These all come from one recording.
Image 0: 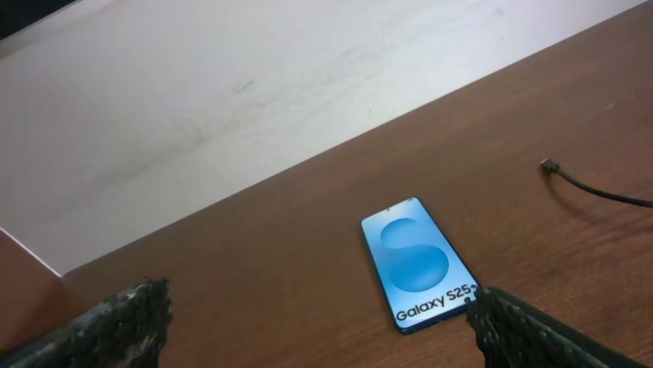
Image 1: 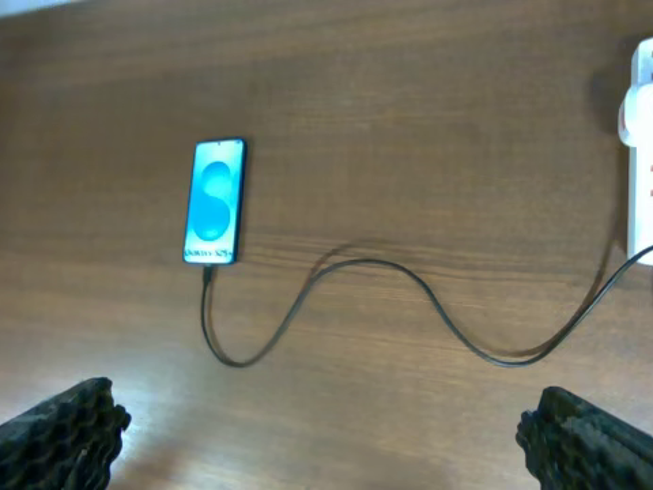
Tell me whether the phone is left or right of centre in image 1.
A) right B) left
B
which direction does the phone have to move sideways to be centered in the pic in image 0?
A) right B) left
B
